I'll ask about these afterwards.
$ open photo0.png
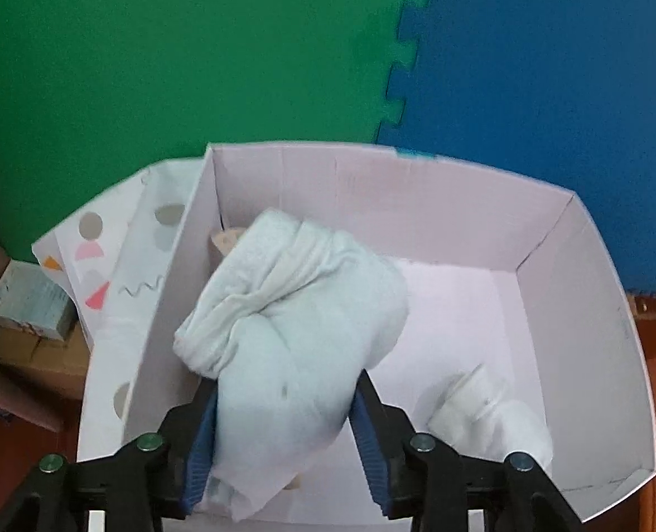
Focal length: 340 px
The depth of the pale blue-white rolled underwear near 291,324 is 10.7 centimeters.
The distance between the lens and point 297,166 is 24.4 centimeters.
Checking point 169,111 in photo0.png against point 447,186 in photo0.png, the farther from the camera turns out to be point 169,111 in photo0.png.
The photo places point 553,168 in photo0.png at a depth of 44.1 centimeters.
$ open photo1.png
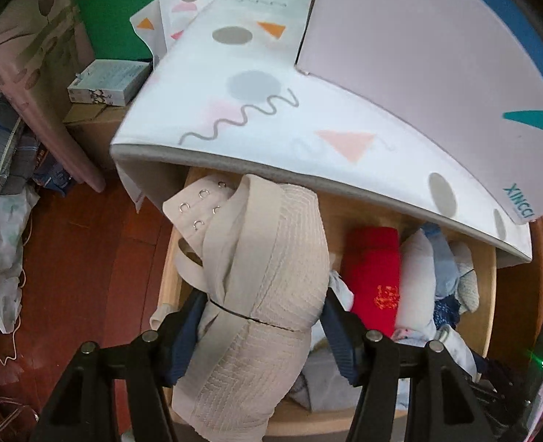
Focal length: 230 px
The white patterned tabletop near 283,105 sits 11.8 centimeters from the camera.
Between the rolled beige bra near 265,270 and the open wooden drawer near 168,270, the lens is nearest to the rolled beige bra.
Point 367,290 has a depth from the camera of 19.7 centimeters.
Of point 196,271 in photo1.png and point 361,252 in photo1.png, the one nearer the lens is point 196,271 in photo1.png.
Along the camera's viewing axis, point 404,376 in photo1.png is 6.2 centimeters out.
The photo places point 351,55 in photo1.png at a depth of 10.3 centimeters.
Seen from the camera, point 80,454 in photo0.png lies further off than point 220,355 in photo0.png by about 8.0 centimeters.
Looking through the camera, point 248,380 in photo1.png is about 8.2 centimeters away.
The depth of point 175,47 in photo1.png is 12.3 centimeters.
